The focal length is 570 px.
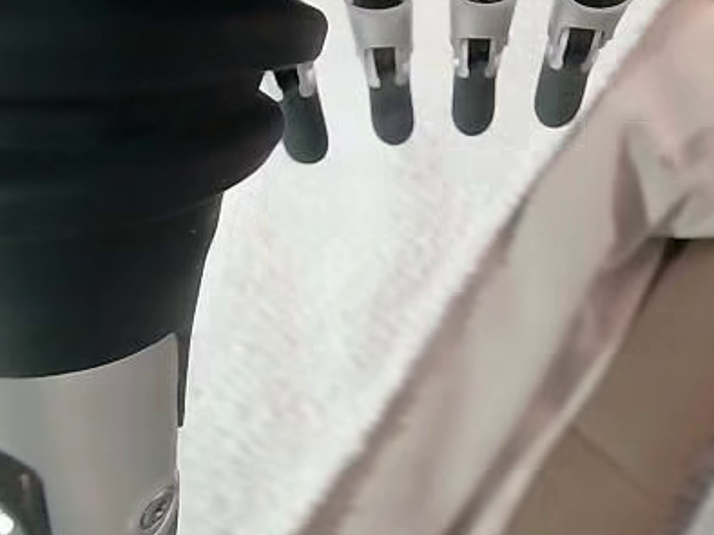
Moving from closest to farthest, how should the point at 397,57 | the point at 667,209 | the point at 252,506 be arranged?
the point at 397,57, the point at 252,506, the point at 667,209

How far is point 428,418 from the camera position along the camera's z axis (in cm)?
30.8

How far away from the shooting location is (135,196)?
5.6 centimetres

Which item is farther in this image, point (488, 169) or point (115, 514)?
point (488, 169)

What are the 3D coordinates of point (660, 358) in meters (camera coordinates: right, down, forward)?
(0.232, 0.070, 0.423)

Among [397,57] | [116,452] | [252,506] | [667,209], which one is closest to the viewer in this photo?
[116,452]

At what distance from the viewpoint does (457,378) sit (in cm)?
31.1

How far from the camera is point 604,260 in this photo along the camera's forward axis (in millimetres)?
350

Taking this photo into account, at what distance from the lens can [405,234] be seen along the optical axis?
0.301 metres

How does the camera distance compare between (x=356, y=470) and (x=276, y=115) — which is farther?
(x=356, y=470)

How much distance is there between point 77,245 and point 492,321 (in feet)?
0.919

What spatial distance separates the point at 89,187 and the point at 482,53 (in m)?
0.118

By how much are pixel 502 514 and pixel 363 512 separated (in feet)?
0.476

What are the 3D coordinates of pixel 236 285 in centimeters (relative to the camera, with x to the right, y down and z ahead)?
(-6.1, 0.9, 30.3)

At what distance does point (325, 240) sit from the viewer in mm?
304

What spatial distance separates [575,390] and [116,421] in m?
0.396

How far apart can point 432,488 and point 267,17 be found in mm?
313

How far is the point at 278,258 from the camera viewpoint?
1.000ft

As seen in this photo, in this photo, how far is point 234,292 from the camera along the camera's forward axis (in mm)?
302

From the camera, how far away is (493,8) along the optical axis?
0.419ft

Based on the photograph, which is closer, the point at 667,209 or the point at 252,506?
the point at 252,506

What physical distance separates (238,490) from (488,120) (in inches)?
8.08

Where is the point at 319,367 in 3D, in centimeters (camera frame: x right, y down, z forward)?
(-1.8, 4.9, 28.8)
